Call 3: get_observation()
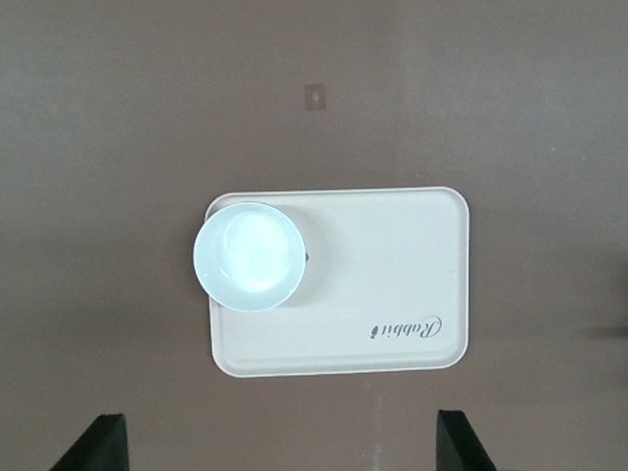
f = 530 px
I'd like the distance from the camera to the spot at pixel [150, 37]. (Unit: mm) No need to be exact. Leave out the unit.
577
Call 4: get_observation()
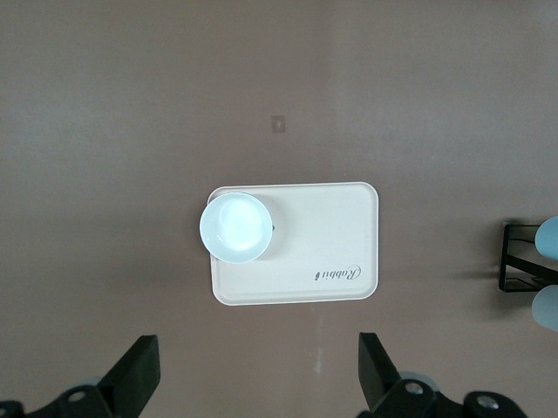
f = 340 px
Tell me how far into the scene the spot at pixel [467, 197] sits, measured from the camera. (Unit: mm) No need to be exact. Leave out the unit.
624
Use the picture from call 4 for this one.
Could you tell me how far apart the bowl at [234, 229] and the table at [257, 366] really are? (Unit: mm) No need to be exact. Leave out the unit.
276
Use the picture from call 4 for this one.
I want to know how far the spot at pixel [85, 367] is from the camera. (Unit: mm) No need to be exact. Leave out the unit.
635
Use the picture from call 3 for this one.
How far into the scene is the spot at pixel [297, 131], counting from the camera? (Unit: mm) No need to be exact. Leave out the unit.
597
